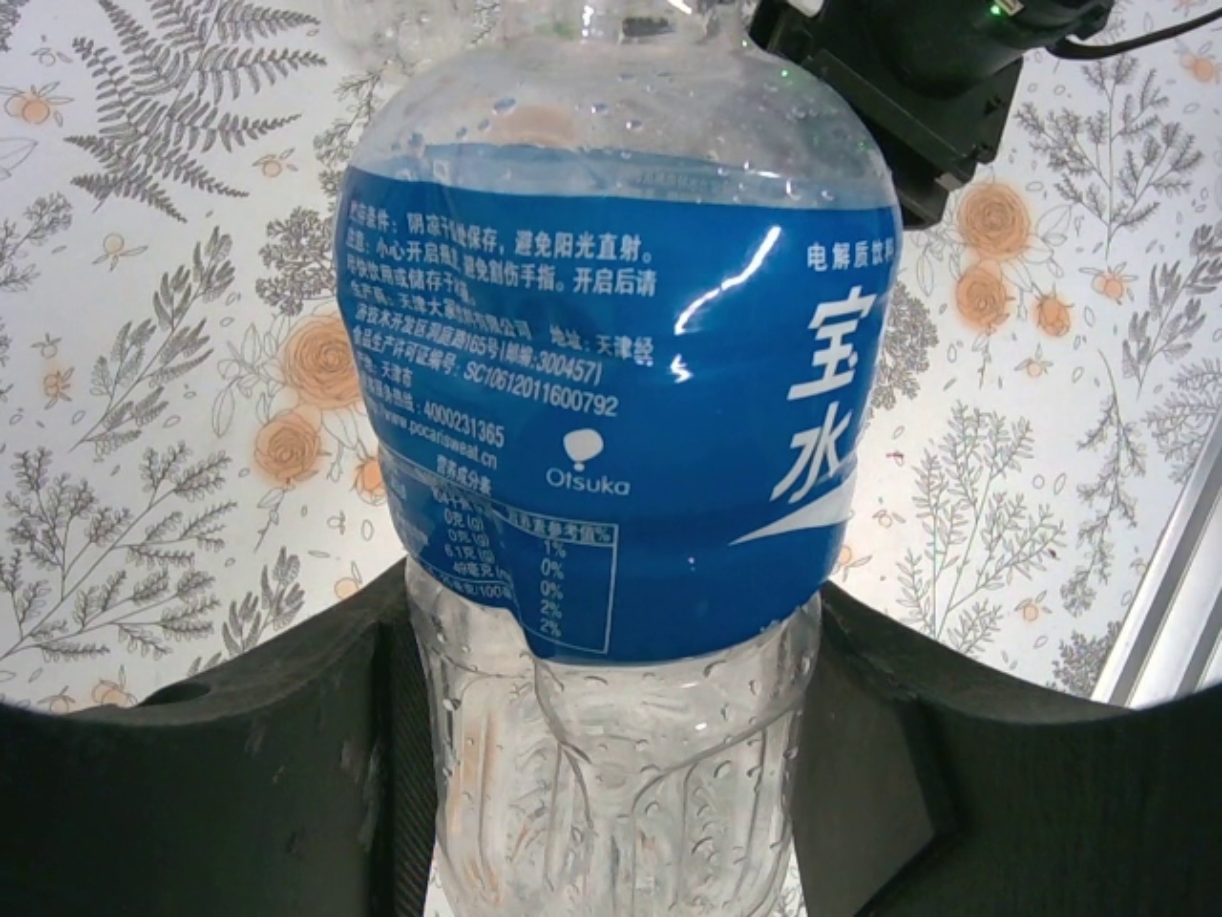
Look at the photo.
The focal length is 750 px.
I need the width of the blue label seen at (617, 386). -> Maybe 0.052 metres.
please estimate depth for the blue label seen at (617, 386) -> About 0.064 metres from the camera.
